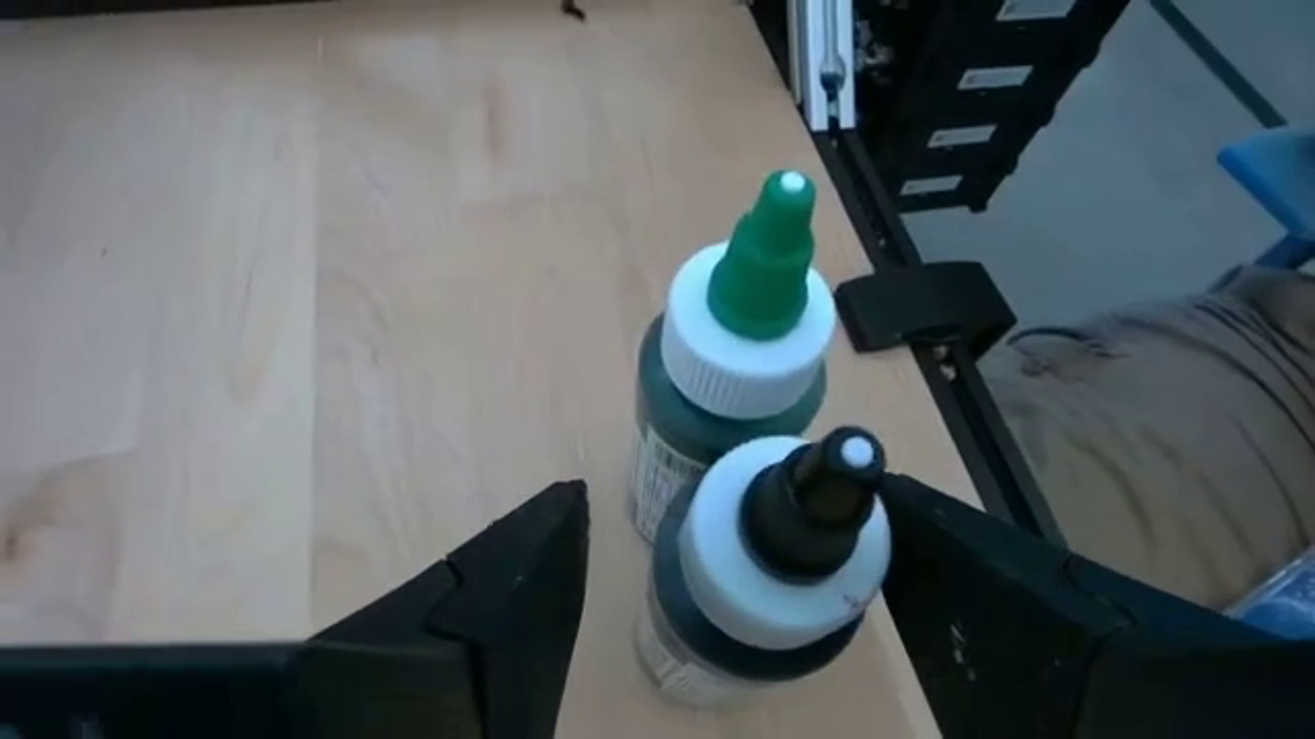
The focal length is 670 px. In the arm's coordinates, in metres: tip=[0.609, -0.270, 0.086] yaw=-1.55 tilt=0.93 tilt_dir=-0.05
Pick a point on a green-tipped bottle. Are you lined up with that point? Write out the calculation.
Green-tipped bottle: at (738, 380)
Where the gripper would land if lowered straight down: (724, 492)
Offset right in the image ≈ -0.001 m
Offset up in the image ≈ 0.009 m
Image right, in the arm's axes = (cos(yaw), sin(yaw)) = (cos(-1.55), sin(-1.55)) = (0.021, -1.000)
Image up, in the arm's axes = (-sin(yaw), cos(yaw)) = (1.000, 0.021)
Move = offset right * image right + offset up * image up = -0.001 * (0.021, -1.000) + 0.009 * (1.000, 0.021) = (0.009, 0.001) m
Target = tip + move = (0.609, -0.270) + (0.009, 0.001) = (0.618, -0.269) m
Length of the move = sqrt(0.009^2 + 0.001^2) = 0.009 m
Lined up (within 0.02 m)? 0.009 < 0.02, so yes
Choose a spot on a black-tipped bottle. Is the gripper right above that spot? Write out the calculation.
Black-tipped bottle: at (771, 555)
Where the gripper would land if lowered straight down: (724, 492)
Offset right in the image ≈ 0.000 m
Offset up in the image ≈ -0.019 m
Image right, in the arm's axes = (cos(yaw), sin(yaw)) = (cos(-1.55), sin(-1.55)) = (0.021, -1.000)
Image up, in the arm's axes = (-sin(yaw), cos(yaw)) = (1.000, 0.021)
Move = offset right * image right + offset up * image up = 0.000 * (0.021, -1.000) + (-0.019) * (1.000, 0.021) = (-0.019, 0.000) m
Target = tip + move = (0.609, -0.270) + (-0.019, 0.000) = (0.590, -0.270) m
Length of the move = sqrt((-0.019)^2 + 0.000^2) = 0.019 m
Lined up (within 0.02 m)? 0.019 < 0.02, so yes
